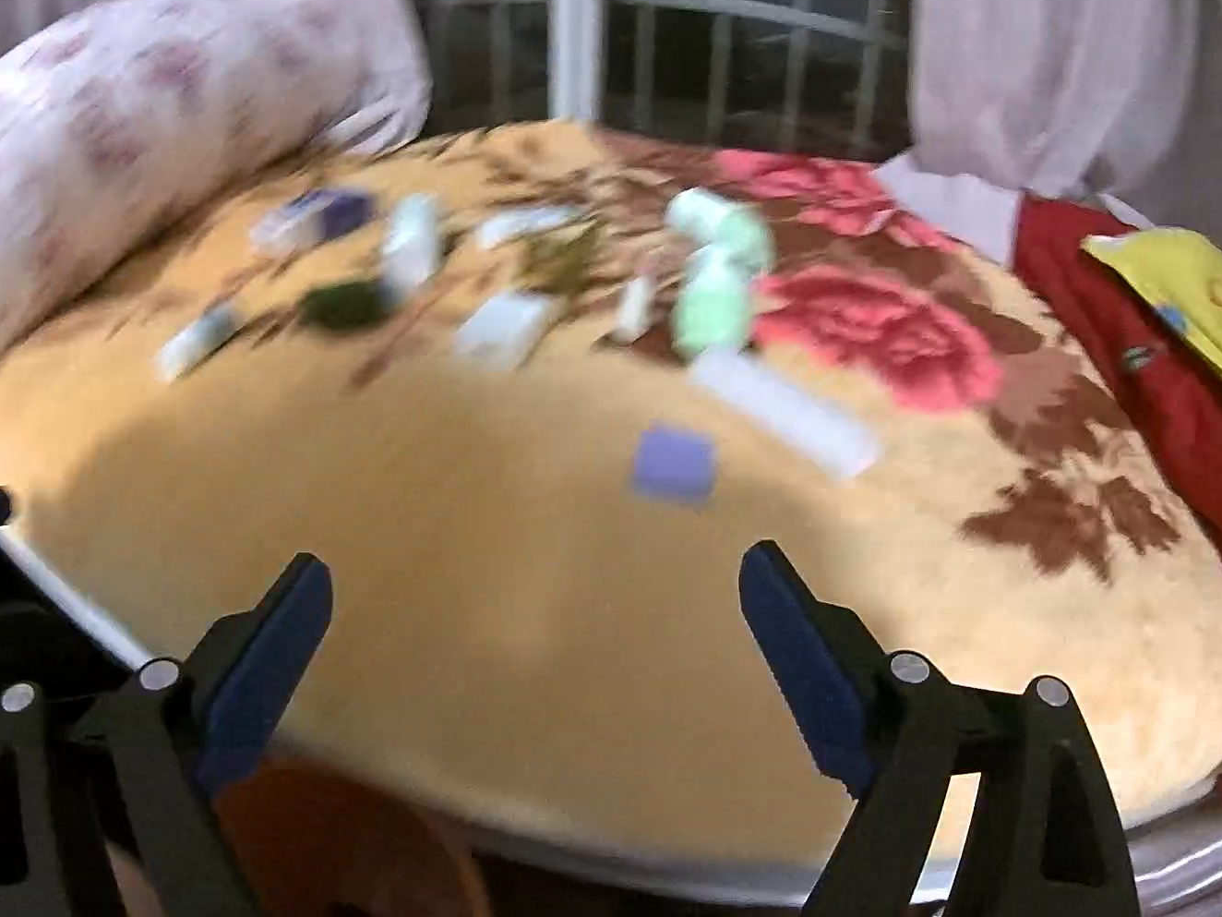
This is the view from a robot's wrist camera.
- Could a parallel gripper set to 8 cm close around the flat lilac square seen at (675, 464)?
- yes
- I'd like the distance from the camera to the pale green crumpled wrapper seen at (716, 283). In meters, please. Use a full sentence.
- Along the camera's viewing axis, the pale green crumpled wrapper seen at (716, 283) is 0.327 m out.
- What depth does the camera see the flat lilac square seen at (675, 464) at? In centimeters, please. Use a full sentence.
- From where the picture was taken, the flat lilac square seen at (675, 464) is about 21.5 cm away.
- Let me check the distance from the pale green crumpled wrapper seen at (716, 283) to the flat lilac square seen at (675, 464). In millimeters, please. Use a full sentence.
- The flat lilac square seen at (675, 464) lies at a distance from the pale green crumpled wrapper seen at (716, 283) of about 158 mm.
